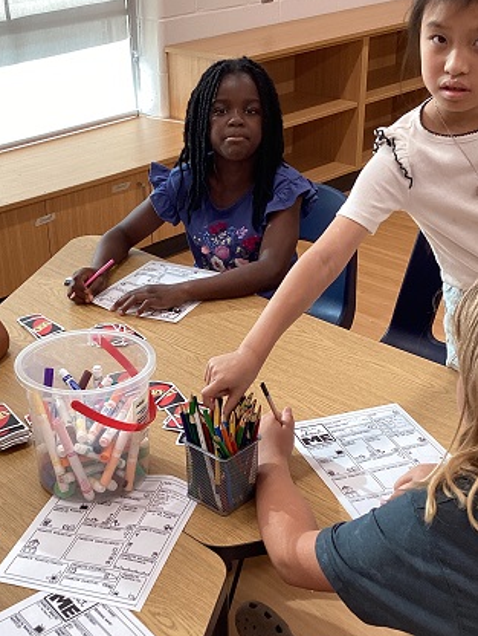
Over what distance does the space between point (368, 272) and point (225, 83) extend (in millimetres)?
1768

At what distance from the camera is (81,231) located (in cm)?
324

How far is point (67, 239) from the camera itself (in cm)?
322

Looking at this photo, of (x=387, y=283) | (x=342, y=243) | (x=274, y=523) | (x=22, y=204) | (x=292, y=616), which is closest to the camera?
(x=274, y=523)

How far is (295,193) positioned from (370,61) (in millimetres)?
3193

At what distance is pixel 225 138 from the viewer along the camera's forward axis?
2.17m

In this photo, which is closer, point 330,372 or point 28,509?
point 28,509

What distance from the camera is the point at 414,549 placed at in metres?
0.88

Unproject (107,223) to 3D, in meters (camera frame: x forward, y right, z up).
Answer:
(3.34, -0.55, 0.39)

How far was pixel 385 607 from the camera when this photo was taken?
91cm

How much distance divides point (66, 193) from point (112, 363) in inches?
77.4

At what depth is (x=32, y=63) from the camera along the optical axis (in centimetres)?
358

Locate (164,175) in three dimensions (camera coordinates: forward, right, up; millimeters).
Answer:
(2322, -217, 409)

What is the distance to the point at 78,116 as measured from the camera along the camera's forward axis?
387 centimetres

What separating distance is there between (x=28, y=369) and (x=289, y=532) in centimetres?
47

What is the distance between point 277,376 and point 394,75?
4.15 metres

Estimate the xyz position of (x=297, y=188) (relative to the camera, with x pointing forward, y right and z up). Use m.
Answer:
(2.16, 0.15, 0.34)

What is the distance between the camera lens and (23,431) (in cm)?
131

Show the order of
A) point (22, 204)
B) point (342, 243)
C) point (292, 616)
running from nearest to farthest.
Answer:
point (342, 243) → point (292, 616) → point (22, 204)

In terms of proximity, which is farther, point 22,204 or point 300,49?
point 300,49

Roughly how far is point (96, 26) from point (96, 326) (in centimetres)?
252

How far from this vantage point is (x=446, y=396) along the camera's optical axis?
1.43m

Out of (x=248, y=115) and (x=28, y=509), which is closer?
(x=28, y=509)
